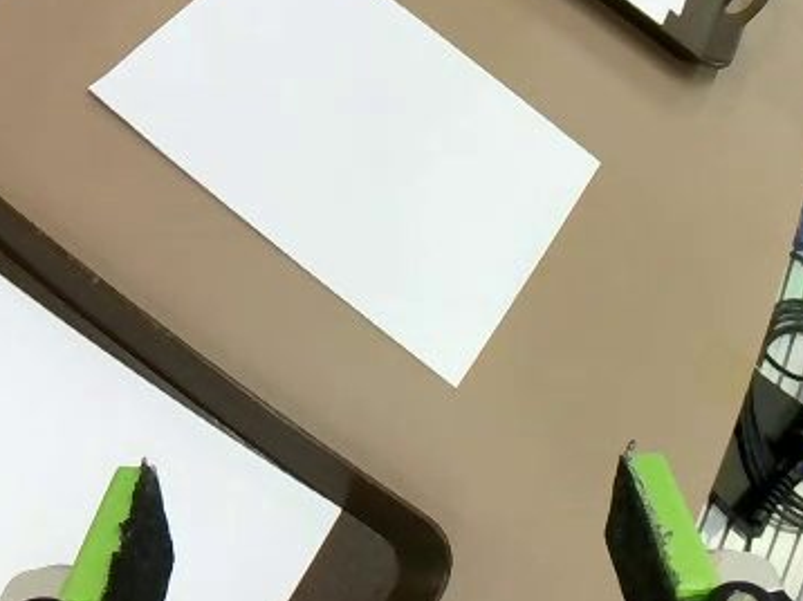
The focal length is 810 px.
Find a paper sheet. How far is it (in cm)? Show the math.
Pixel: (382, 160)
Edge pixels: (188, 7), (528, 275)
Size in the image = √((528 - 188)² + (275 - 7)²) = 433 px
True size ≈ 29.3 cm
Distance = focal length · true size / size in the image = 810 · 29.3 / 433 = 54.8 cm
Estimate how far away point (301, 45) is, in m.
0.545
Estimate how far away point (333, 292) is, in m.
0.486
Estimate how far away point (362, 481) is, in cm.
42.3
